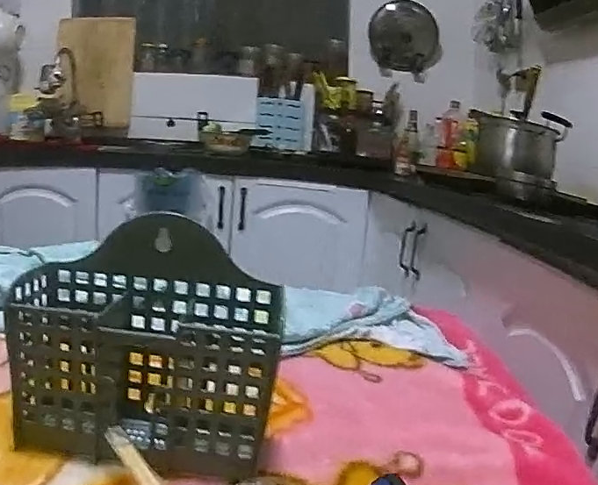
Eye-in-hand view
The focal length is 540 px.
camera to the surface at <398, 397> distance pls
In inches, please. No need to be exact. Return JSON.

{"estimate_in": 19}

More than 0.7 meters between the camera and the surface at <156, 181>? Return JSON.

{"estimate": true}

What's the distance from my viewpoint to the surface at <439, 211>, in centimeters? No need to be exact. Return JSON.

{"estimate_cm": 108}

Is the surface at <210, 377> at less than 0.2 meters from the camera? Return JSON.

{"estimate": false}

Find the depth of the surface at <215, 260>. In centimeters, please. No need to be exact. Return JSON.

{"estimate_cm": 38}

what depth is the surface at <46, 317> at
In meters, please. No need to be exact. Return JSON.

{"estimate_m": 0.31}

